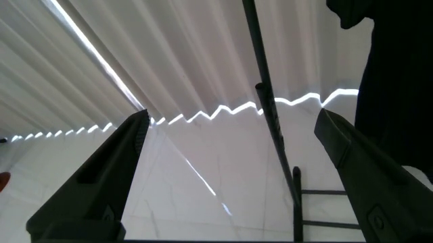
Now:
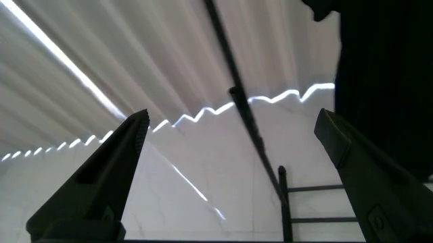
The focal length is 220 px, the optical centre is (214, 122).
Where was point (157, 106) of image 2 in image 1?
[173, 99]
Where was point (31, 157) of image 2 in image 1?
[52, 139]
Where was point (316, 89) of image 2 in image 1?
[339, 94]
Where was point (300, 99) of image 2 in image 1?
[321, 103]
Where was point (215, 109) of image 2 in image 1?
[232, 109]
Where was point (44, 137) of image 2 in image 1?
[65, 120]
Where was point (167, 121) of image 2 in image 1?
[182, 116]
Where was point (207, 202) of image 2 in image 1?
[216, 197]
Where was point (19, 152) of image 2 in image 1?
[41, 133]
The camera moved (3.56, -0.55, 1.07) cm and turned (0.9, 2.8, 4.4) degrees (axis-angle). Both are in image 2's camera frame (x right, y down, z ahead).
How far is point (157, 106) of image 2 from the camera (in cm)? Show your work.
In image 1: (173, 99)
Lens distortion: small
With the camera's turn undone = (173, 99) rotated by (-0.9, -2.8, -4.4) degrees = (160, 106)
Disparity in x = 160 - 157 = 3 px, too small to triangulate
Estimated depth ≈ 153.1 cm
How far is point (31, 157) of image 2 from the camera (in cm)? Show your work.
In image 1: (52, 139)
Lens distortion: small
With the camera's turn undone = (52, 139) rotated by (-0.9, -2.8, -4.4) degrees = (36, 157)
Disparity in x = 36 - 31 = 5 px, too small to triangulate
Estimated depth ≈ 194.6 cm
